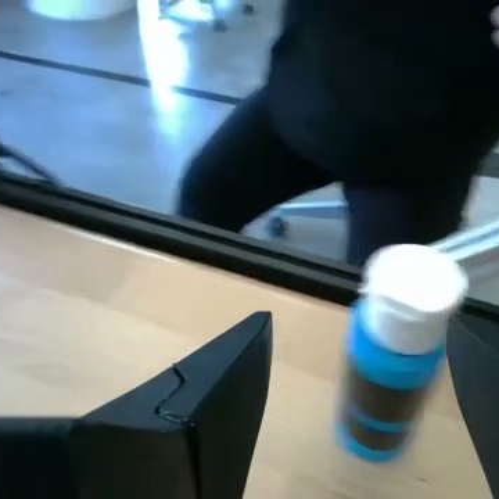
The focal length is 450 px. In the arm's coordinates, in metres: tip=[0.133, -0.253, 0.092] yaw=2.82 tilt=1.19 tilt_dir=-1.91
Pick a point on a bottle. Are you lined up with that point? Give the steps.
Bottle: pixel (390, 366)
Where the gripper would land, going straight down: (331, 494)
Gap right in the picture ≈ 0.014 m
Gap up in the picture ≈ 0.012 m
Picture right, in the arm's axes = (cos(yaw), sin(yaw)) = (cos(2.82), sin(2.82)) = (-0.949, 0.316)
Picture up, in the arm's axes = (-sin(yaw), cos(yaw)) = (-0.316, -0.949)
Move = gap right × picture right + gap up × picture up = 0.014 × (-0.949, 0.316) + 0.012 × (-0.316, -0.949) = (-0.017, -0.007) m
Goal = tip + move = (0.133, -0.253) + (-0.017, -0.007) = (0.116, -0.260) m
Distance to move = √((-0.017)² + (-0.007)²) = 0.018 m
Lined up (within 0.02 m)? 0.018 < 0.02, so yes
